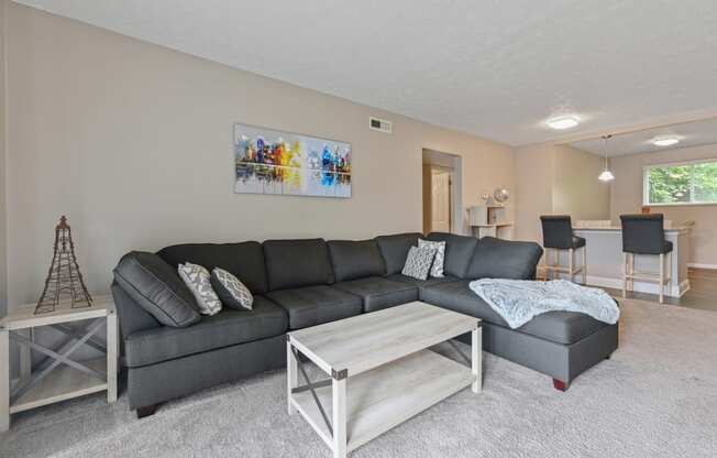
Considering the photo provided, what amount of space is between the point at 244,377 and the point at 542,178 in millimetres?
5654

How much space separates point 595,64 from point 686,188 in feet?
19.5

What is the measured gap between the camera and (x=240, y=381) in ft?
7.10

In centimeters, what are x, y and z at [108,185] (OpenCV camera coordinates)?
(-185, -32, 238)

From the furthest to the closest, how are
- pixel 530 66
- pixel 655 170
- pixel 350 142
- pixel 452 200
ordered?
pixel 655 170 → pixel 452 200 → pixel 350 142 → pixel 530 66

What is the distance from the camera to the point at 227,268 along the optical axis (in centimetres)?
255

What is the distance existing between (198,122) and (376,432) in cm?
265

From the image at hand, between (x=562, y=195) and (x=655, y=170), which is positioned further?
(x=655, y=170)

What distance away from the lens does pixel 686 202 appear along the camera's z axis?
21.5 feet

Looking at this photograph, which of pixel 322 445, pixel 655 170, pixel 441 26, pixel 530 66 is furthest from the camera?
pixel 655 170

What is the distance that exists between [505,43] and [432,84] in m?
0.85

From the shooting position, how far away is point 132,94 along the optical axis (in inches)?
97.1

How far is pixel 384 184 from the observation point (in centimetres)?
411

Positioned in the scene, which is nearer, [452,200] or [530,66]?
[530,66]

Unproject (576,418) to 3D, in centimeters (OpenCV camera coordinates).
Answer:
(116, 101, 172)

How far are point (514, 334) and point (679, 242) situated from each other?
373cm

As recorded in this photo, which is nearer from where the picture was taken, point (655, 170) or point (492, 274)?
point (492, 274)

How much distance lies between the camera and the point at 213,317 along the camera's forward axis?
2014 millimetres

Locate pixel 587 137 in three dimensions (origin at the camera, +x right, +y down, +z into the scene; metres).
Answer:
(3.67, -1.47, 5.17)

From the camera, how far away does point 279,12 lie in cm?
215

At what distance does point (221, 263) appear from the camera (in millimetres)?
2547

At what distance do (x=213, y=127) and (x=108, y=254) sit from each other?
4.26 ft

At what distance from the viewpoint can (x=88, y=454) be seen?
1493 mm
